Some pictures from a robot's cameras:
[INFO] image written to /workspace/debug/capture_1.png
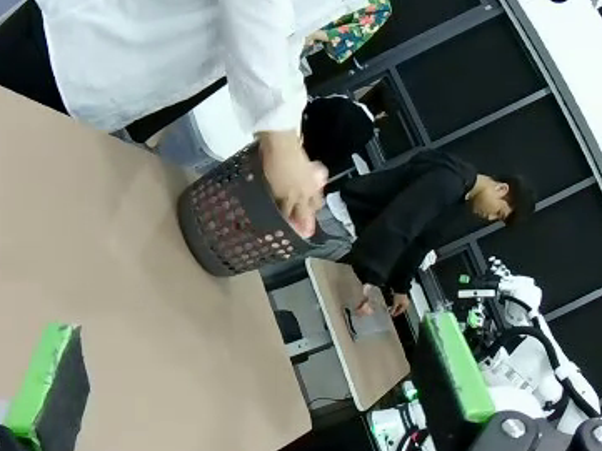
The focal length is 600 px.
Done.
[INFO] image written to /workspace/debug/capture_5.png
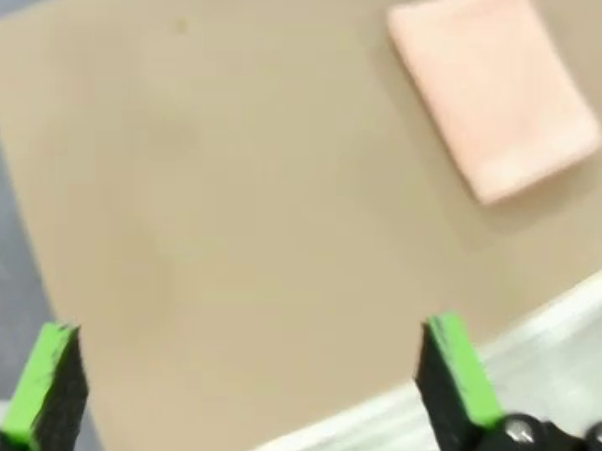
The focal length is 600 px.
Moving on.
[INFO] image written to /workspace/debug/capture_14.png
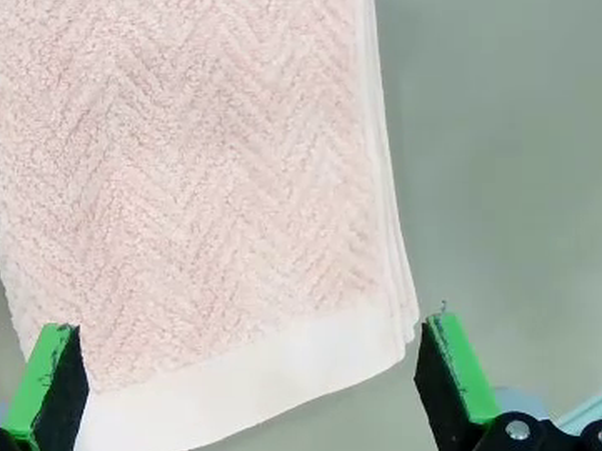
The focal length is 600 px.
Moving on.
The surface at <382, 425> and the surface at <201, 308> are 19.1 centimetres apart.
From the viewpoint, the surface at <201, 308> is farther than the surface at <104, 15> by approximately 4.2 centimetres.
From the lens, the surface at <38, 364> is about 12.0 centimetres away.
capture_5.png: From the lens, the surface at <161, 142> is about 68.3 centimetres away.
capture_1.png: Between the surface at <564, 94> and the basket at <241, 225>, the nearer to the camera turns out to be the basket at <241, 225>.
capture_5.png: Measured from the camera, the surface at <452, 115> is 68.7 centimetres away.
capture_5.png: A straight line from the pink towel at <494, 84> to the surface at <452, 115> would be 7.0 centimetres long.
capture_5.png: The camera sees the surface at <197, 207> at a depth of 67.7 centimetres.
